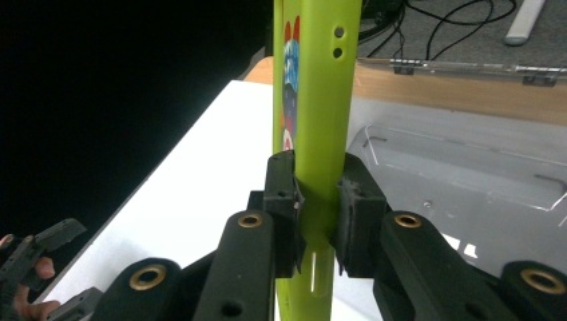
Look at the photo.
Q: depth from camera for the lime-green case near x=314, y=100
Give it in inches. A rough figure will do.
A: Roughly 3 in
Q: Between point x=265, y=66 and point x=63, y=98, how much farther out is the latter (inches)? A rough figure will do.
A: Roughly 9 in
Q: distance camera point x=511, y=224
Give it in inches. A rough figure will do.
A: Roughly 10 in
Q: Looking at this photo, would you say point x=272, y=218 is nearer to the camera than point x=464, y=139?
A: Yes
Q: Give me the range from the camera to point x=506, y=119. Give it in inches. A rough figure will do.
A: Roughly 12 in
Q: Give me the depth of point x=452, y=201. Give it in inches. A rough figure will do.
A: Roughly 11 in
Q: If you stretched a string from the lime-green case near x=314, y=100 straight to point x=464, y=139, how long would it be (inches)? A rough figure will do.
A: Roughly 12 in
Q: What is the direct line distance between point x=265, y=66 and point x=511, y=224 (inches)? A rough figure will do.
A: Roughly 19 in
